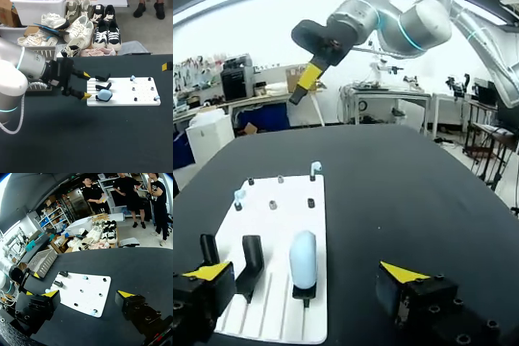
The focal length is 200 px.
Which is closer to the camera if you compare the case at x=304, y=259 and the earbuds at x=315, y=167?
The case
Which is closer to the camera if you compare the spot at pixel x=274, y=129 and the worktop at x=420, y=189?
The worktop at x=420, y=189
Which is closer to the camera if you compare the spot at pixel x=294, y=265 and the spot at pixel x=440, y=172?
The spot at pixel x=294, y=265
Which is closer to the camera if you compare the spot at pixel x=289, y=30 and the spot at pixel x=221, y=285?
The spot at pixel x=221, y=285
